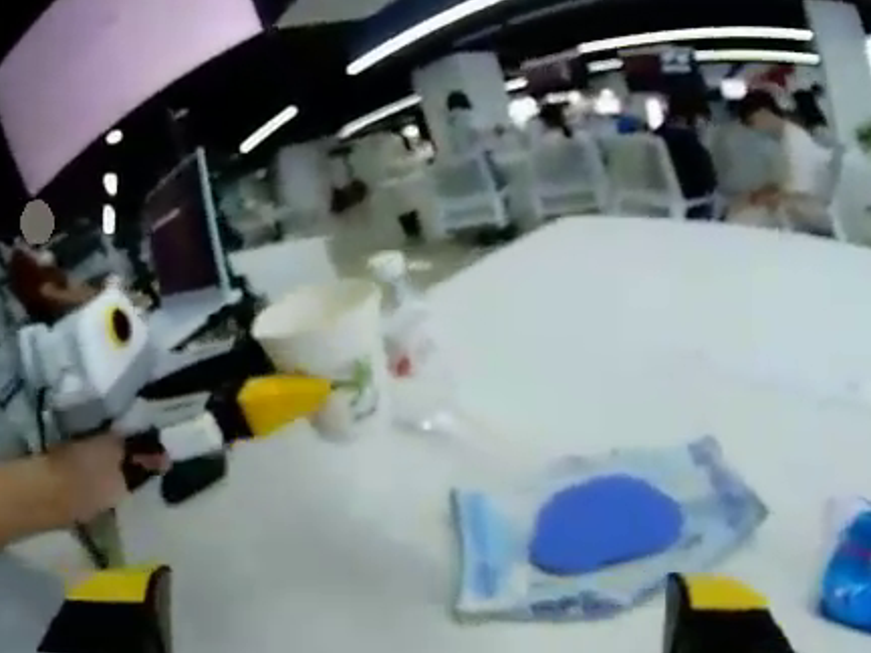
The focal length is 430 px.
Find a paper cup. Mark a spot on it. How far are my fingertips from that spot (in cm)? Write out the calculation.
Where the fingertips would meet: at (446, 560), depth ≈ 12.8 cm
Paper cup: at (321, 329), depth ≈ 21.2 cm
Ahead = object depth - fingertip depth = 21.2 - 12.8 = 8.4 cm
Right of the fingertips ≈ -5.6 cm
Down from the fingertips ≈ -8.4 cm
Straight-line distance = √(ahead² + right² + down²) = √(8.4² + (-5.6)² + (-8.4)²) = 13.1 cm
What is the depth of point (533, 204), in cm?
269.6
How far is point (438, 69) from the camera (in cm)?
460.5
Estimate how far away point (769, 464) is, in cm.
24.7
